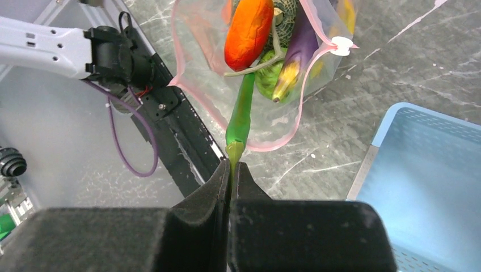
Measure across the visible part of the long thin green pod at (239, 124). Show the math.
Actual size ≈ 1.4 cm
Edge pixels: (229, 122), (249, 127)
Size in pixels = sqrt((249 - 229)^2 + (127 - 122)^2) = 21 px
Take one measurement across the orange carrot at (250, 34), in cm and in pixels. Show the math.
Actual size ≈ 4.4 cm
Edge pixels: (229, 28), (266, 39)
Size in pixels = sqrt((266 - 229)^2 + (39 - 28)^2) = 39 px
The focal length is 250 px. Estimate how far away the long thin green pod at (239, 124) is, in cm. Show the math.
Distance = focal length * actual size / size in pixels = 250 * 1.4 / 21 = 16.7 cm
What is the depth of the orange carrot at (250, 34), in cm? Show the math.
Distance = focal length * actual size / size in pixels = 250 * 4.4 / 39 = 28.2 cm
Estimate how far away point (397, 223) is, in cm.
38.7
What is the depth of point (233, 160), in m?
0.14
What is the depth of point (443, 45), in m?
0.36
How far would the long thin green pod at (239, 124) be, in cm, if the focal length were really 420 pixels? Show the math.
Distance = focal length * actual size / size in pixels = 420 * 1.4 / 21 = 28.0 cm
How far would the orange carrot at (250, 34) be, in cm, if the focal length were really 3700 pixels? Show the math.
Distance = focal length * actual size / size in pixels = 3700 * 4.4 / 39 = 417.4 cm
